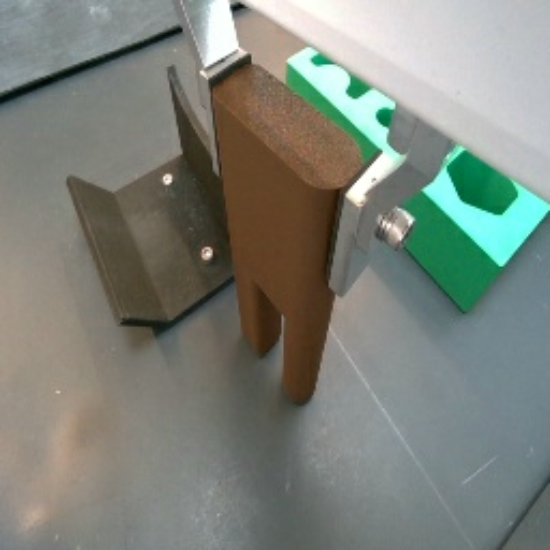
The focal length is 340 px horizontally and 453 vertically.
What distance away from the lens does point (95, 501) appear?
20.5cm

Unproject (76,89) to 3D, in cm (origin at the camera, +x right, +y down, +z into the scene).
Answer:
(-21.9, -15.9, 37.8)

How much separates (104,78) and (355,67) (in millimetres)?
397

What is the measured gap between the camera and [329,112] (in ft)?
0.99

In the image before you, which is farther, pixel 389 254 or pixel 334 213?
pixel 389 254

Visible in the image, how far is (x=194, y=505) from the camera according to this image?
0.673 feet

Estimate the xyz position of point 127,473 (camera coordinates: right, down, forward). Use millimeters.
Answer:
(-90, 95, 212)

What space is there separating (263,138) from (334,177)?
0.091ft

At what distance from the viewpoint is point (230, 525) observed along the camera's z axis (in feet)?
0.66

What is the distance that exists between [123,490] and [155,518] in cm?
2.5

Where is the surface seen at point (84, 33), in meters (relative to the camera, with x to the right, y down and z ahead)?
(-0.214, -0.212, 0.387)

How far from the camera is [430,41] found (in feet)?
0.21

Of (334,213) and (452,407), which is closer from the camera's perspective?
(334,213)

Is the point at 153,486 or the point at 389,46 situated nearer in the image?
the point at 389,46

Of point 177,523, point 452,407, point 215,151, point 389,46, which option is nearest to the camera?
point 389,46

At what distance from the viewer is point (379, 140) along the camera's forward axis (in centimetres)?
27.3

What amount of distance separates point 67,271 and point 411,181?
0.900 feet

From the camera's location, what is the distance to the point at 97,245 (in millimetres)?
241

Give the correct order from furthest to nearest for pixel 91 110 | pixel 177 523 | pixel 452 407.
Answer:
pixel 91 110
pixel 452 407
pixel 177 523

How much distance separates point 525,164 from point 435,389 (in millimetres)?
207

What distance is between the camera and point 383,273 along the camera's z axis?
10.99 inches

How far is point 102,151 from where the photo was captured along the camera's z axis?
0.34 metres

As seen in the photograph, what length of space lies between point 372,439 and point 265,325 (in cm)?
9.2
